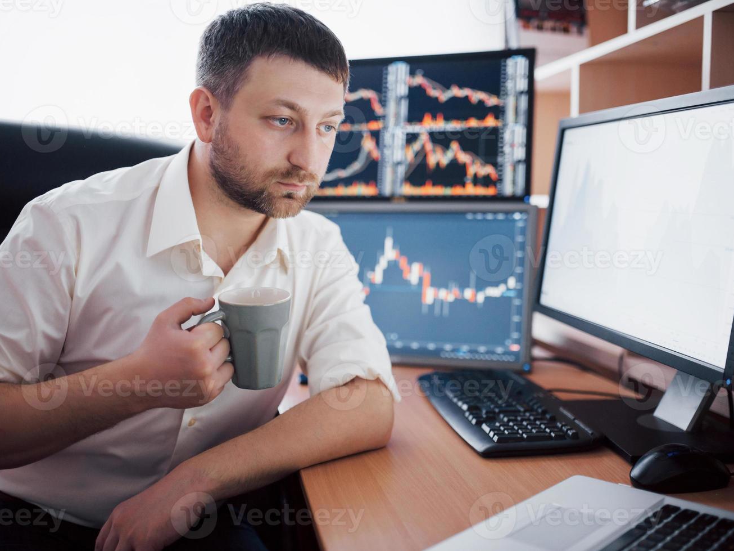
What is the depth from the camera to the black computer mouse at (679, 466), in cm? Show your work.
Opposite edges: (629, 475), (727, 468)
Actual size across the view: about 12.0 cm
Size in pixels = sqrt((727 - 629)^2 + (475 - 468)^2) = 98 px
Focal length: about 560 px
Distance = focal length * actual size / size in pixels = 560 * 12.0 / 98 = 68.6 cm
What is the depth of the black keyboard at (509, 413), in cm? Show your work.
Opposite edges: (419, 378), (600, 443)
Actual size across the view: about 30.8 cm
Size in pixels = sqrt((600 - 419)^2 + (443 - 378)^2) = 192 px
Distance = focal length * actual size / size in pixels = 560 * 30.8 / 192 = 89.8 cm
